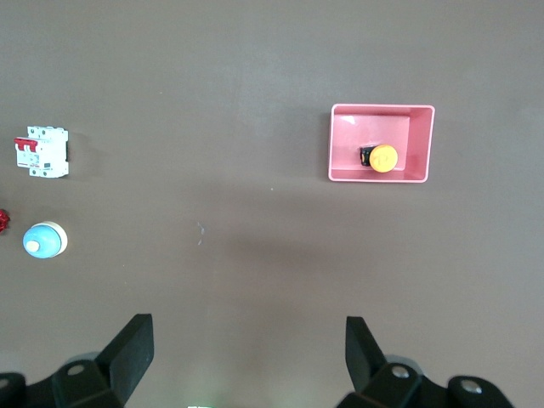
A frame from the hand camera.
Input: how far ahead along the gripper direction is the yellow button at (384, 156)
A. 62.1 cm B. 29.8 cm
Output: B
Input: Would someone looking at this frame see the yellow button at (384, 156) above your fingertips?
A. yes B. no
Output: A
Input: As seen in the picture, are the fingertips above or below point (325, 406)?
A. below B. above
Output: B
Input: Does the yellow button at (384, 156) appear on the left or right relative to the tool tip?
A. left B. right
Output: B
